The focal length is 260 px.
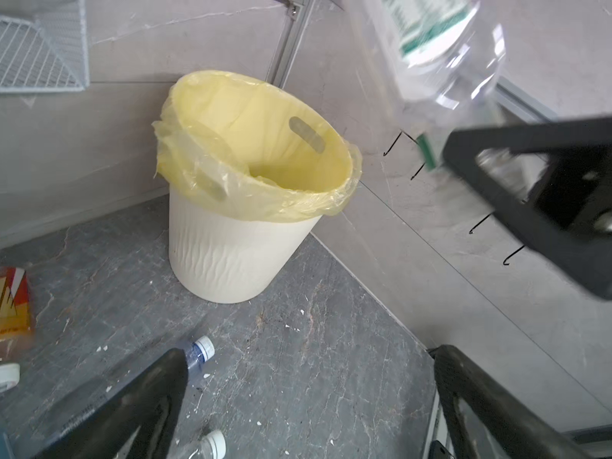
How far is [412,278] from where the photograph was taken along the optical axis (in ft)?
2.132

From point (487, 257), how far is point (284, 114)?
1.628 ft

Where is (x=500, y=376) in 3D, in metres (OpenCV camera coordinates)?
(0.466, 0.327, 0.616)

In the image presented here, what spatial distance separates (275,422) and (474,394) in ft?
1.408

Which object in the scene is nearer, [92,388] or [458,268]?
[92,388]

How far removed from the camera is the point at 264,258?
39.5 centimetres

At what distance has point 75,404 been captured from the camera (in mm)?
339

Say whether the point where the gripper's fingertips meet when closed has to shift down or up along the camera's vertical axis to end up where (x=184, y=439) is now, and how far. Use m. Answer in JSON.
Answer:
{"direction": "down", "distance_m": 0.216}

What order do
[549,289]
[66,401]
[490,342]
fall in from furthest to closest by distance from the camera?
[490,342]
[549,289]
[66,401]

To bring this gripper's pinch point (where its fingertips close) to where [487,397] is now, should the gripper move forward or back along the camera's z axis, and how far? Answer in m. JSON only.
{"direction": "back", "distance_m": 0.026}

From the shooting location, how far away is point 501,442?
6.3 centimetres

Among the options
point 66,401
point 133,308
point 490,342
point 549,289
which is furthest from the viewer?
point 490,342

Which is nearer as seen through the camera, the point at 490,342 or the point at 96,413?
the point at 96,413

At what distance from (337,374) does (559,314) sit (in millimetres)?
445

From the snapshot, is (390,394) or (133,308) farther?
(390,394)

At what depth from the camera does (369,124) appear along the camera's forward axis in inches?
22.22

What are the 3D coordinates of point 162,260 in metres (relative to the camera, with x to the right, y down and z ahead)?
(-0.268, 0.052, 0.492)

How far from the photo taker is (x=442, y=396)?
0.299 feet

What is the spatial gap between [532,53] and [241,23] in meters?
0.494

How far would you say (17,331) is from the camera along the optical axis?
0.317 meters

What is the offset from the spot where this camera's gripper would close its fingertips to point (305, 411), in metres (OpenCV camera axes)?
(-0.001, 0.238, 0.349)

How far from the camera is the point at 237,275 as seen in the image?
41.6cm

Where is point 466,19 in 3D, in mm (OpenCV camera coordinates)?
(71, -86, 107)

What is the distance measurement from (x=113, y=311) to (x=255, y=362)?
23.6 cm

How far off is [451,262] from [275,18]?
0.625 meters

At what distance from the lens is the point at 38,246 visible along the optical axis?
1.377 ft

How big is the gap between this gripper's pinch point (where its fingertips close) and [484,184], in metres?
0.104
